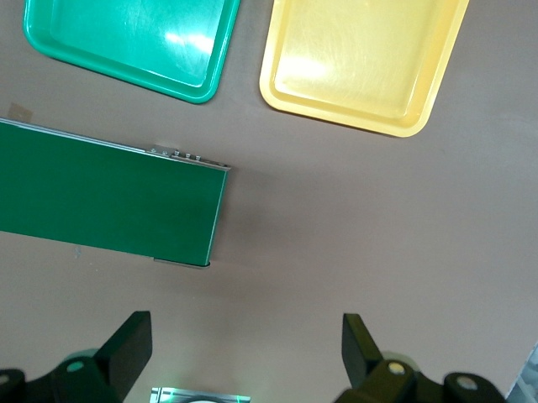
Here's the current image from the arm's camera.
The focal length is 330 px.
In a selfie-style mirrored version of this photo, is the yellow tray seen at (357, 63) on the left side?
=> yes
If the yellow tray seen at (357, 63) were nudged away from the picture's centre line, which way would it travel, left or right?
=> right
